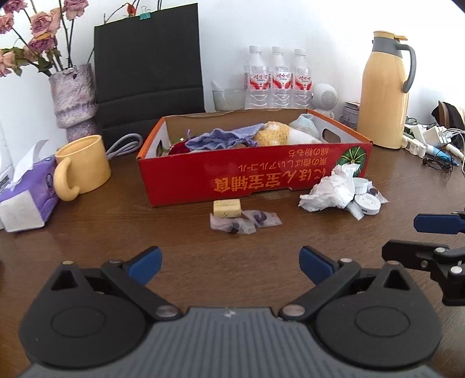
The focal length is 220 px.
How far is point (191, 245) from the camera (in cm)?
21.9
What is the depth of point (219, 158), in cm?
24.9
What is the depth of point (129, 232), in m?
0.24
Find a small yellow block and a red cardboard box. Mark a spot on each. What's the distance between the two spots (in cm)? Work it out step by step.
Small yellow block: at (227, 207), depth ≈ 25.2 cm
Red cardboard box: at (256, 180), depth ≈ 27.5 cm
Difference in the image plane ≈ 4.9 cm
Depth difference = 27.5 - 25.2 = 2.3 cm
Straight-line distance = √(difference in the image plane² + depth difference²) = √(4.9² + 2.3²) = 5.4 cm
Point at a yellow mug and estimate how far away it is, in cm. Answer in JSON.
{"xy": [83, 166], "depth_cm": 29.4}
